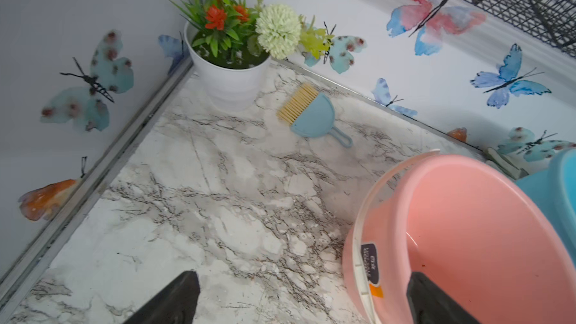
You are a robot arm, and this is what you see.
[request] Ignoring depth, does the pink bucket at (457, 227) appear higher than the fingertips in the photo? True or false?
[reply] True
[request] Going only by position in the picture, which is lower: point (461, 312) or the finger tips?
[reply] Point (461, 312)
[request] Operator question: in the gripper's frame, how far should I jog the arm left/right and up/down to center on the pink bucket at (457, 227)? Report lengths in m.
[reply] 0.231 right, 0.138 down
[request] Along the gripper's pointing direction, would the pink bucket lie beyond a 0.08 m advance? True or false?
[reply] True
